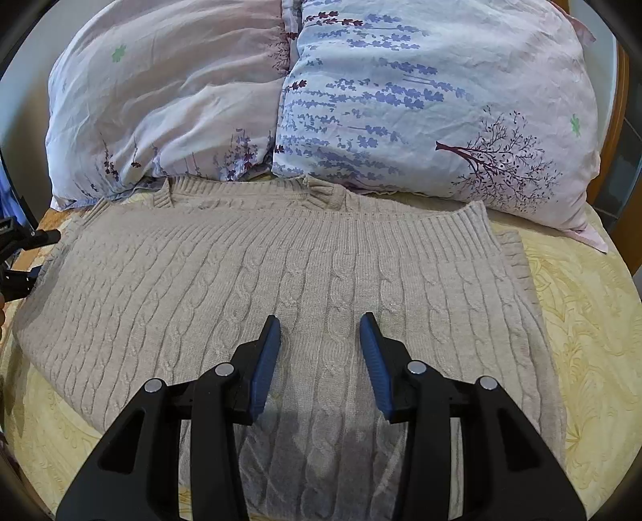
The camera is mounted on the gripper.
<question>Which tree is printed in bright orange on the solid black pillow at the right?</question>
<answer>The pillow at the right is not black but white or pale, and its printed tree is dark purplish.</answer>
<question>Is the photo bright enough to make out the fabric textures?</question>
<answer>Yes, the scene is well lit and the fabric textures are clear.</answer>
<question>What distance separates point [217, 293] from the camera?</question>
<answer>13.9 centimeters</answer>
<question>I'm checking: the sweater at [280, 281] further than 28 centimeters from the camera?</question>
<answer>no</answer>
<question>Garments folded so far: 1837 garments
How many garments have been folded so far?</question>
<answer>So far, 1837 garments have been folded.</answer>
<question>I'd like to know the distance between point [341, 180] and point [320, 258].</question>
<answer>8.9 centimeters</answer>
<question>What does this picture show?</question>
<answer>A beige cable-knit garment lies spread on a pale yellow bed cover in front of two patterned pillows, with black gripper jaws with blue tips reaching in from the bottom.</answer>
